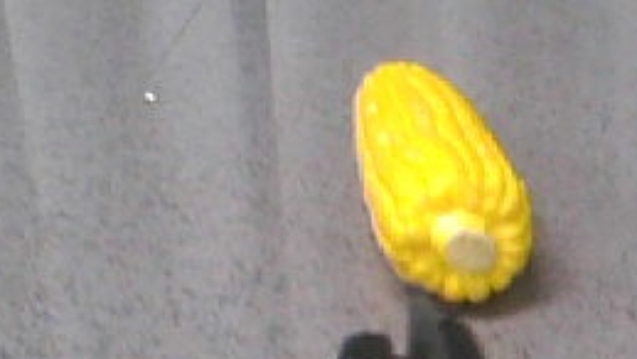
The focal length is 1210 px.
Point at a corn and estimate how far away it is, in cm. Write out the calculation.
Position in the image: (443, 193)
Edge pixels: (372, 219), (495, 143)
Size in pixels = sqrt((495 - 372)^2 + (219 - 143)^2) = 145 px
True size: about 4.8 cm
Depth = focal length * true size / size in pixels = 1210 * 4.8 / 145 = 40.1 cm
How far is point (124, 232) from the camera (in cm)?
44.7
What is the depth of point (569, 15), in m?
0.69
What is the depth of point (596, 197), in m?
0.46
